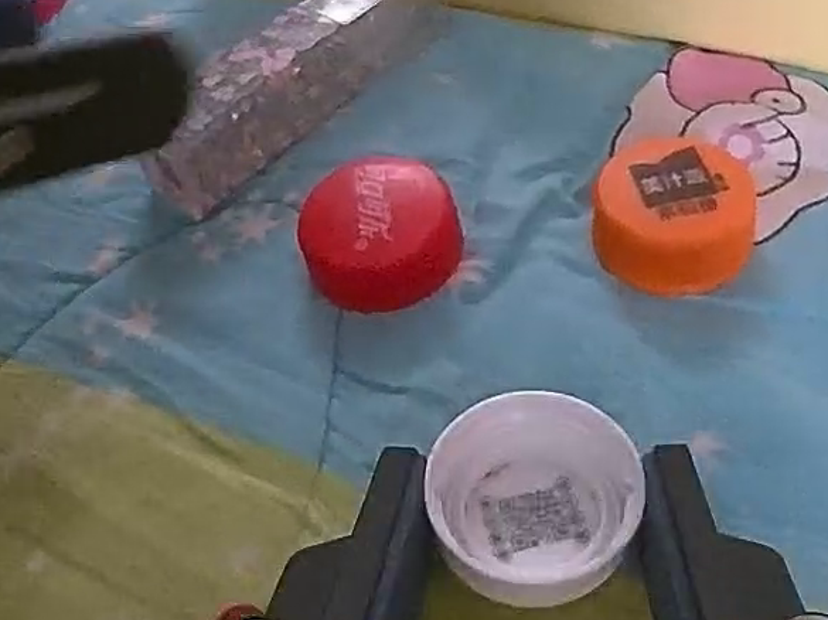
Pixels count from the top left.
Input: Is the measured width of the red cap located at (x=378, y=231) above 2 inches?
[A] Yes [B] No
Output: [B]
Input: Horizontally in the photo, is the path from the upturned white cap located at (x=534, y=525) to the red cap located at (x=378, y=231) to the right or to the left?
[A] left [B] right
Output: [A]
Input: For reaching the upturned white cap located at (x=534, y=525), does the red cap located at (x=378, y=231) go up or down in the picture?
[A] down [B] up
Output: [A]
